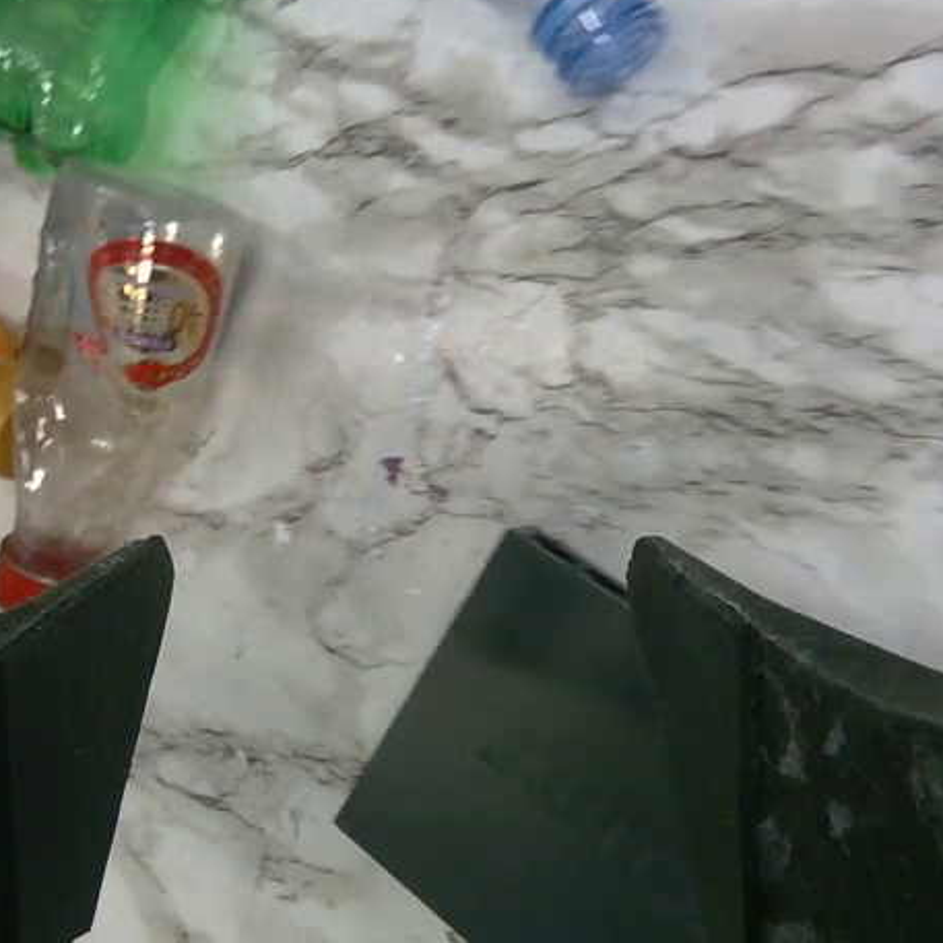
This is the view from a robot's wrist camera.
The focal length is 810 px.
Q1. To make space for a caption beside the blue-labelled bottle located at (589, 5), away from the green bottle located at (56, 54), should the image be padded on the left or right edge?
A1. Right.

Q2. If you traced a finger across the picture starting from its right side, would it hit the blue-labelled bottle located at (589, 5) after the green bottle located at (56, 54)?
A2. No.

